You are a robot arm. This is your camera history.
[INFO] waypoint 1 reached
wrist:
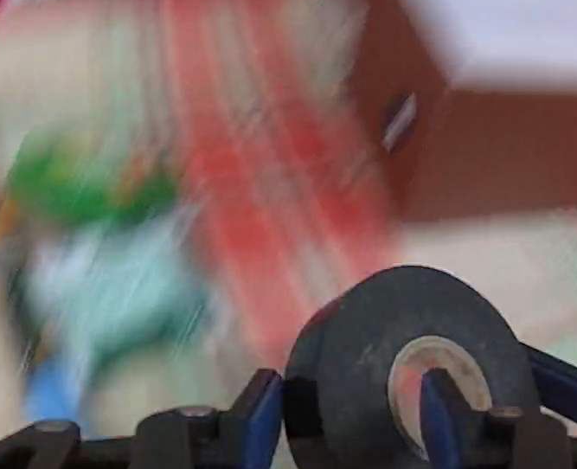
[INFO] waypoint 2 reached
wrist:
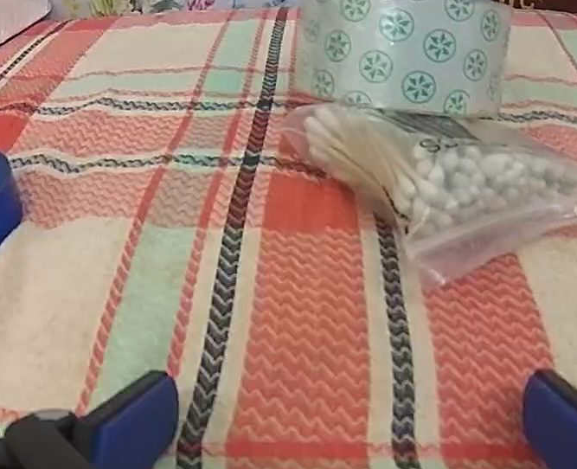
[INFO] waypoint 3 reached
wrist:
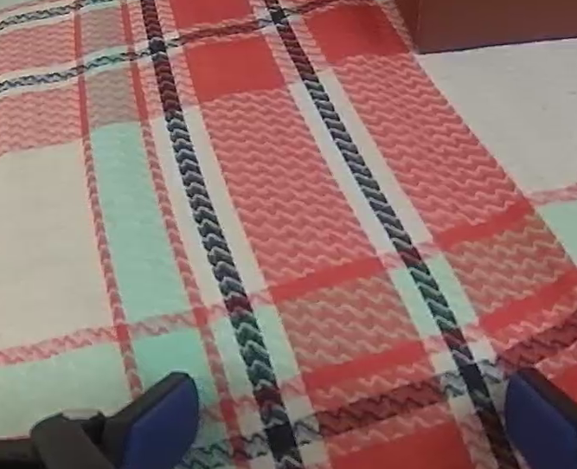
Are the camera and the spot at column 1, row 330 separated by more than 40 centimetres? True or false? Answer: false
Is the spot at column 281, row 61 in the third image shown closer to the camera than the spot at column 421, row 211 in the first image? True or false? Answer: true
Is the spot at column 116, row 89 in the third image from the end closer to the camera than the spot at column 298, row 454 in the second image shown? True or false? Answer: false
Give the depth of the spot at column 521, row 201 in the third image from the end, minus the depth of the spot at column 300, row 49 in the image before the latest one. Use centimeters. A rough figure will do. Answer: 6 centimetres
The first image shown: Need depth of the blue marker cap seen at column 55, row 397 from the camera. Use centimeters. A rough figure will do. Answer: roughly 24 centimetres
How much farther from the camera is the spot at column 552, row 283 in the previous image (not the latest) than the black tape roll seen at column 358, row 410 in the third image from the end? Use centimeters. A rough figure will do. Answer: 3 centimetres
